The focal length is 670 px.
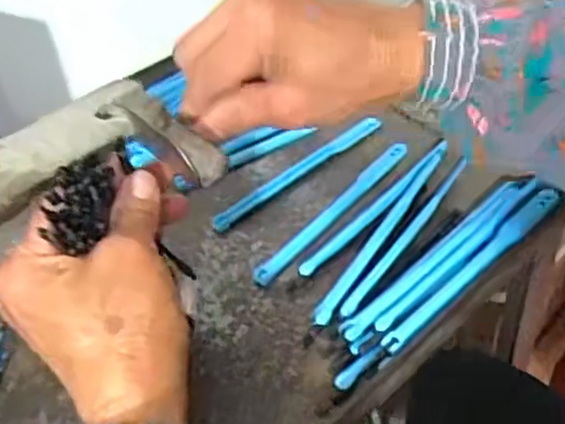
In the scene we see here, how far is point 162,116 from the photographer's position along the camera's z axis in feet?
1.068

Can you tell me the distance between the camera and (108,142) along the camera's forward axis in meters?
0.310

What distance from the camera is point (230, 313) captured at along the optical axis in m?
0.383

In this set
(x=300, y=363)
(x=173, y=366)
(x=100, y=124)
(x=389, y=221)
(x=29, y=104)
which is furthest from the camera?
(x=29, y=104)

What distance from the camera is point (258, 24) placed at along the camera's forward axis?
27.4cm

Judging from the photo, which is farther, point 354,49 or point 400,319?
point 400,319

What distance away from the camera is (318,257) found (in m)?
0.393

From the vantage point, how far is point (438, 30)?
28.5 centimetres

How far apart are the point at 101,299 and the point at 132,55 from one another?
268 millimetres

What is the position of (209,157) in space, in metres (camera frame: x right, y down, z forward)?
(-0.033, -0.025, 0.308)

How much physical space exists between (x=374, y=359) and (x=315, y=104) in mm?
132

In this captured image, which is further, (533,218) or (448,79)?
(533,218)

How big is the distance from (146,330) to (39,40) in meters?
0.271

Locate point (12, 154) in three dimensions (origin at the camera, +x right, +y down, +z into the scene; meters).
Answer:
(-0.119, -0.027, 0.306)

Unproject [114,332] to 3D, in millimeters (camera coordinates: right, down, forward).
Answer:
(-64, 45, 271)

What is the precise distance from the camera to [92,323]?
272 mm

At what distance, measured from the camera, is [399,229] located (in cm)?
40.2

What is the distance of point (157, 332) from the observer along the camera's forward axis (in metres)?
0.276

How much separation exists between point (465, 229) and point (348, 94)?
0.140m

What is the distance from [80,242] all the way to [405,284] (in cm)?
17.3

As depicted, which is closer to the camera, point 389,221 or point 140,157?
point 140,157

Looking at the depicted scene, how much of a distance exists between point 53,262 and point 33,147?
0.059m

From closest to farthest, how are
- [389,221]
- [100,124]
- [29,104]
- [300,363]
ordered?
[100,124], [300,363], [389,221], [29,104]
